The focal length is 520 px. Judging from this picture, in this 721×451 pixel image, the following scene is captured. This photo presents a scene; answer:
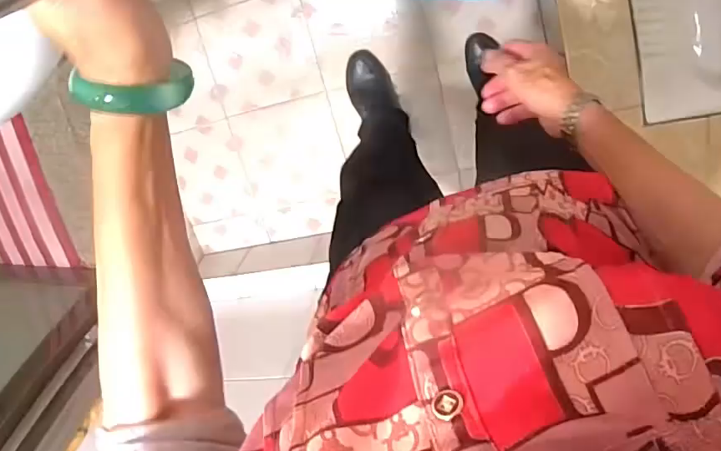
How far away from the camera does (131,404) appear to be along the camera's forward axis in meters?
0.250

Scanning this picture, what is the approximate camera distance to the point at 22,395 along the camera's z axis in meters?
0.787

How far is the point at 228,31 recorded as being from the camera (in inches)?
42.84

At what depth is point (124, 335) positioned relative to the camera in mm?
249

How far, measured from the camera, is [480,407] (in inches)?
7.30

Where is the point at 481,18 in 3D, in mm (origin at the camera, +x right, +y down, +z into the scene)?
(252, -435, 1000)

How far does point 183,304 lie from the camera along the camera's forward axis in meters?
0.270

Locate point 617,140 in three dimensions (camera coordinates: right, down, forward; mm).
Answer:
(196, -65, 356)

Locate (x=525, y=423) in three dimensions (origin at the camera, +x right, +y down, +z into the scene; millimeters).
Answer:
(61, 74, 174)

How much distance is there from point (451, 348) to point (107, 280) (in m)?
0.176

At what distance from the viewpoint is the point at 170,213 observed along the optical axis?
0.862ft

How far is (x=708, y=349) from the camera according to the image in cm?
15.4

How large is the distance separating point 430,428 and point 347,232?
0.437 meters

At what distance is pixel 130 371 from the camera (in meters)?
0.250
